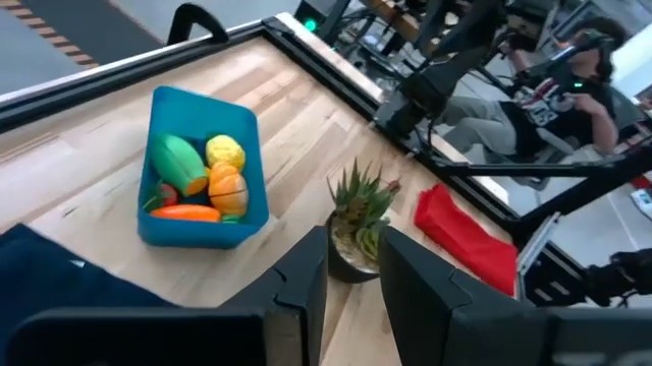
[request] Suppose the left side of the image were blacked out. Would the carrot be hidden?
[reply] yes
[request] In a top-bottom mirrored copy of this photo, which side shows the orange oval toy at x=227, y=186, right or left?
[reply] left
